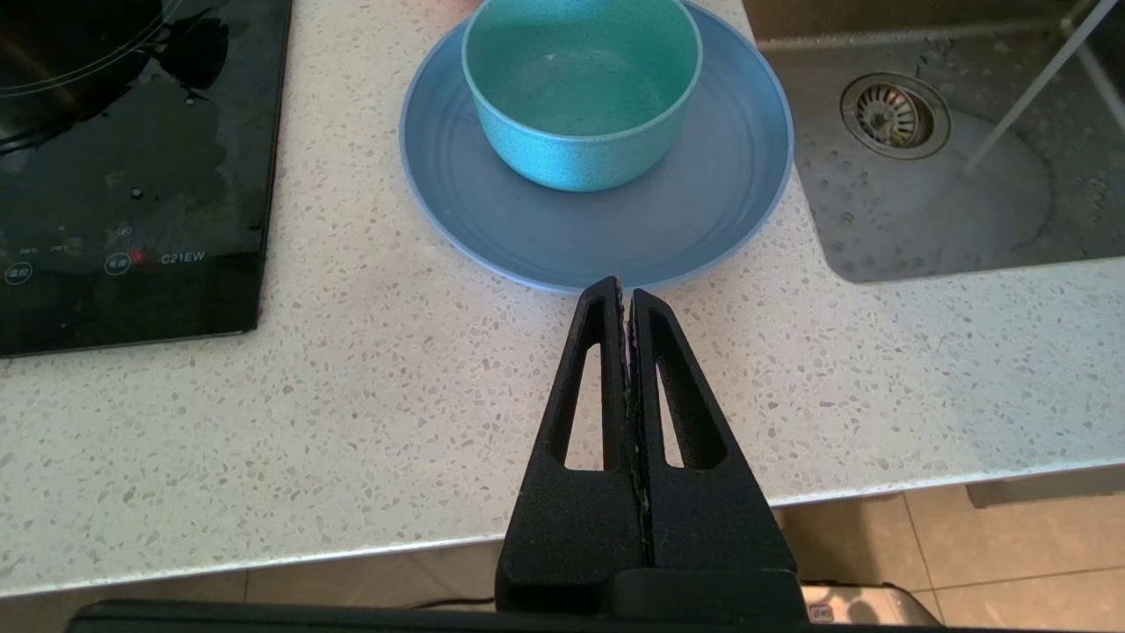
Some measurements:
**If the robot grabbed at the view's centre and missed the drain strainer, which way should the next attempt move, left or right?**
right

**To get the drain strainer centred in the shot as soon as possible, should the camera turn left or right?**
right

